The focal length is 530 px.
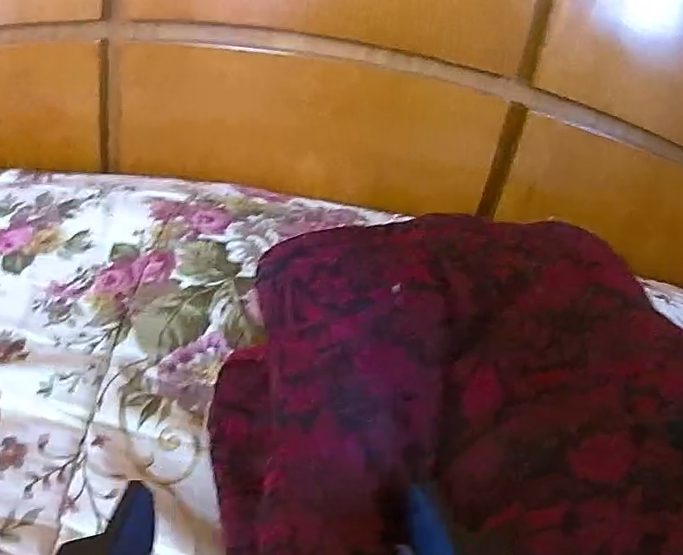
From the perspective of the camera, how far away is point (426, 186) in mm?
557

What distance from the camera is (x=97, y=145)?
0.522 meters

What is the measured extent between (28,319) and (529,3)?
1.649 feet

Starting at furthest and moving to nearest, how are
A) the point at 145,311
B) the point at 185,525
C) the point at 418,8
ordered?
the point at 418,8, the point at 145,311, the point at 185,525

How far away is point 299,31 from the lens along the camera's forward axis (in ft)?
1.548

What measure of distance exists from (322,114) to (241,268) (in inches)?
8.76

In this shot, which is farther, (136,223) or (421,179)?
(421,179)

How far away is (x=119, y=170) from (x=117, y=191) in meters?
0.126

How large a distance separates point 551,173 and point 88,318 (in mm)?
471

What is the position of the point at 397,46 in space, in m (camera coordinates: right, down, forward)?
(0.057, -0.222, 0.480)

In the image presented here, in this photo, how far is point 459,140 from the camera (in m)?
0.529

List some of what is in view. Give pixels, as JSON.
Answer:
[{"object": "dark red floral-patterned cloth garment", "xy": [464, 476]}]

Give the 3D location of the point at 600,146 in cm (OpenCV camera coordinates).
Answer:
(28.0, -15.0, 52.4)

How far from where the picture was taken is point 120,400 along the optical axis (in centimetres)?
25.5

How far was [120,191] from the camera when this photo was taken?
1.415ft

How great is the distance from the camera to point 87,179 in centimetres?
45.4

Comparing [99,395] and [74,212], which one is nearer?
[99,395]

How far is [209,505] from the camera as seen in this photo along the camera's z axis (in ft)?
0.706
